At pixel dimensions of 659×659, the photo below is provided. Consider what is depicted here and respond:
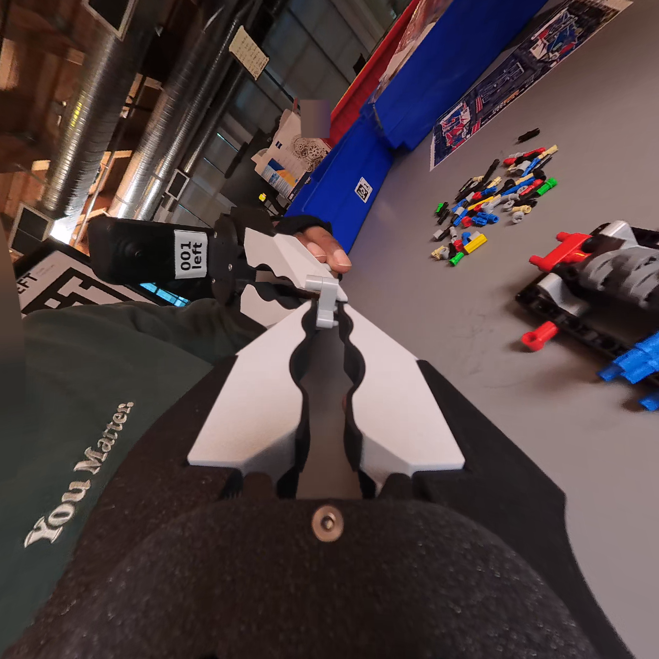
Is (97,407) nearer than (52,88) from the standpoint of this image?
Yes

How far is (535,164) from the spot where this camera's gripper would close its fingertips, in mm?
214

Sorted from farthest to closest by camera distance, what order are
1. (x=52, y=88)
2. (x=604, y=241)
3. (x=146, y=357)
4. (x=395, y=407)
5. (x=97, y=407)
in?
(x=52, y=88), (x=146, y=357), (x=97, y=407), (x=604, y=241), (x=395, y=407)

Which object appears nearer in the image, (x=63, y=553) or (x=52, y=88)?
(x=63, y=553)

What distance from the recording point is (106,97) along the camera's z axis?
9.161 feet

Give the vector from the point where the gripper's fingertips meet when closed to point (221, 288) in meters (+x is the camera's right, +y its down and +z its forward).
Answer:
(-0.091, -0.020, 0.082)

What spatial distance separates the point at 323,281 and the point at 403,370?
65mm

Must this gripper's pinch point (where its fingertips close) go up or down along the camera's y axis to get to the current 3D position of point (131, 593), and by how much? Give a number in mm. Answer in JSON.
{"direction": "down", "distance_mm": 54}

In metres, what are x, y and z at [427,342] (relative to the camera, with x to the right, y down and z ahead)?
(0.075, 0.010, 0.212)

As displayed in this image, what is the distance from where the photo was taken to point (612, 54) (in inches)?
9.00

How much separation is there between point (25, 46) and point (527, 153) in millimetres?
4494

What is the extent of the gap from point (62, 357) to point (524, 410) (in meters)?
0.387

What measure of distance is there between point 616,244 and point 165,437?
0.598ft

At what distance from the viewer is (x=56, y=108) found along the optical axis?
311.1 cm

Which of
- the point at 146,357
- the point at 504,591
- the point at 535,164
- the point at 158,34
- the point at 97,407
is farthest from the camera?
the point at 158,34

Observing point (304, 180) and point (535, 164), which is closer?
point (535, 164)

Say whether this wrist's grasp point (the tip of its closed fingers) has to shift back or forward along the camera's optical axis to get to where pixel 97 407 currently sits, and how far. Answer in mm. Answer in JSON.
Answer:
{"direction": "forward", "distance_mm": 98}

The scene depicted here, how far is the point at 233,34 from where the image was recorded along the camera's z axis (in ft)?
14.393

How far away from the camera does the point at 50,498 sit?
189mm

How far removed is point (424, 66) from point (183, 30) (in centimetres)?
585.8

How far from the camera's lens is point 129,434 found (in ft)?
0.804

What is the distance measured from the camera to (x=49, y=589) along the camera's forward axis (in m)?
0.162

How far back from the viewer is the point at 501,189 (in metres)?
0.235

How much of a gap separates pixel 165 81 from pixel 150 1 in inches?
79.30

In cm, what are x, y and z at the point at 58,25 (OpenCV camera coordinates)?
(-261.7, -293.5, 267.0)

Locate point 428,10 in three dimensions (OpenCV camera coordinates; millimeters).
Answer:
(178, -577, 499)

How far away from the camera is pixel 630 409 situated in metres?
0.108
